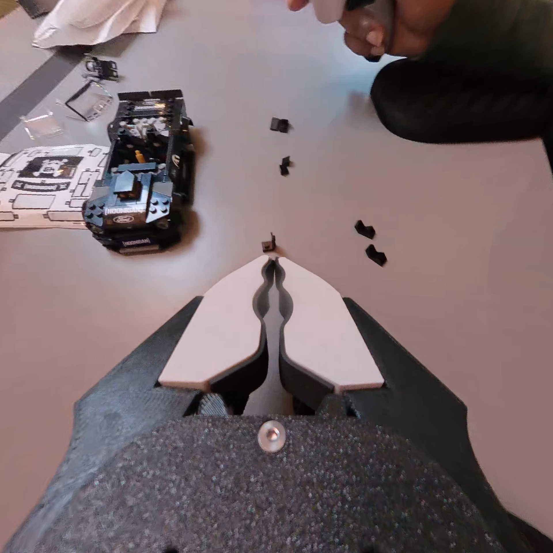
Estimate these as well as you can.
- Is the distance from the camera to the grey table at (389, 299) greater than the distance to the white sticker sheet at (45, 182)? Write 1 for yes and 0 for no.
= 0
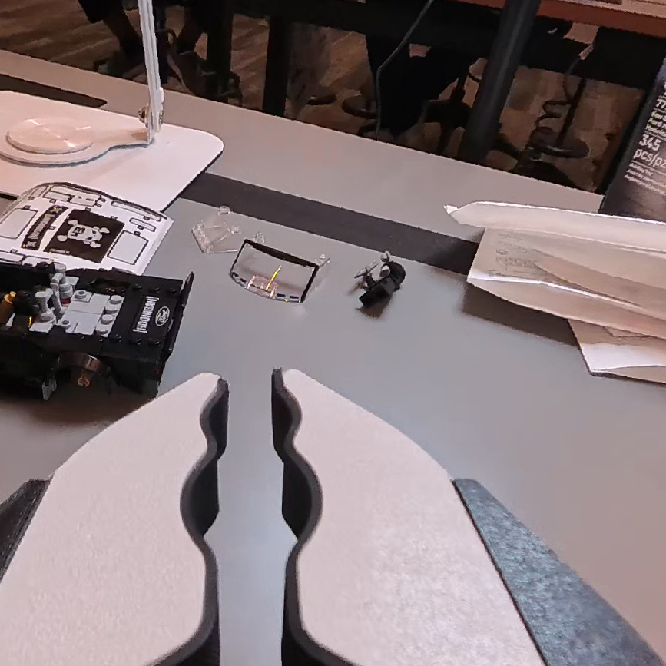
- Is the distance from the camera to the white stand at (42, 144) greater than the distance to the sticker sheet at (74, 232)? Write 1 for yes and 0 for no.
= 1
